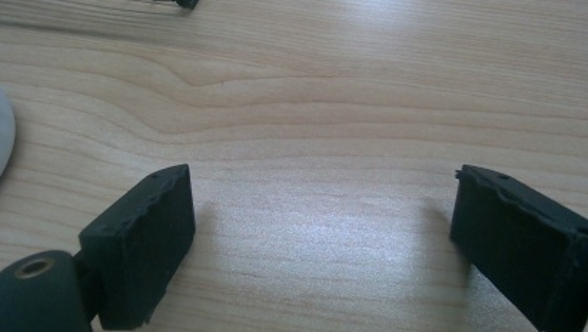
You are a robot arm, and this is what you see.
Comparing pixel (518, 159) and pixel (294, 299), the more distant object is pixel (518, 159).
Comparing pixel (386, 321) and pixel (497, 136), the more distant object is pixel (497, 136).
Comparing pixel (362, 158) and pixel (278, 65), the more distant object is pixel (278, 65).
Relative to the camera, pixel (148, 90) sits at a depth of 5.1 inches.
